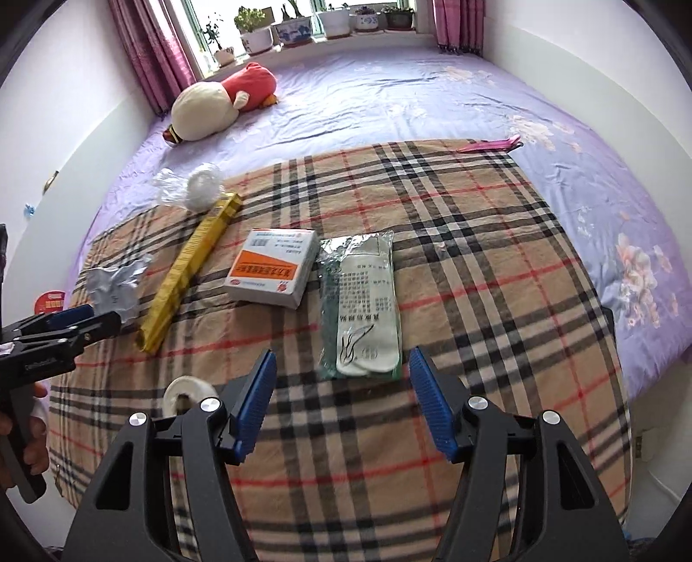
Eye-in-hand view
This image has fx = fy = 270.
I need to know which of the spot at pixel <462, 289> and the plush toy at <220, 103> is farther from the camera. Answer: the plush toy at <220, 103>
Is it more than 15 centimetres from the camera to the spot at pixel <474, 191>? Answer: yes
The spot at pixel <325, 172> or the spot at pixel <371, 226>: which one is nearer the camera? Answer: the spot at pixel <371, 226>
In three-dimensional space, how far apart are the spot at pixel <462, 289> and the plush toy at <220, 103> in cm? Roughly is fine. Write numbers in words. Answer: one hundred thirteen centimetres
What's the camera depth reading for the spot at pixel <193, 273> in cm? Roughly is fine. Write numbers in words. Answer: nineteen centimetres
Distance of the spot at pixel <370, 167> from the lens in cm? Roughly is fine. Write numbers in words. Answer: twenty-two centimetres
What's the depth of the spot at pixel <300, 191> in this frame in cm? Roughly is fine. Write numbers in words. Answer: twenty-two centimetres
